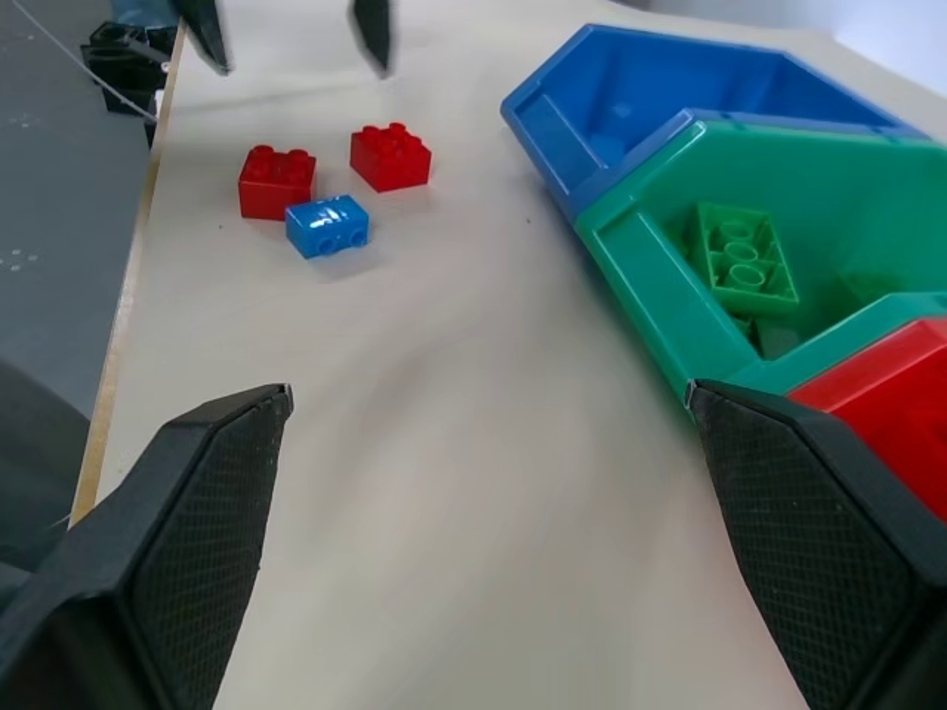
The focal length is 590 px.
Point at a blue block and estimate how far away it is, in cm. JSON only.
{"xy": [323, 228], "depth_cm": 25.7}
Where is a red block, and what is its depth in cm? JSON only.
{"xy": [274, 178], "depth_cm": 26.7}
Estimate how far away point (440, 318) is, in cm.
24.7
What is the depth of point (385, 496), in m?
0.183
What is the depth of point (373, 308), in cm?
24.7
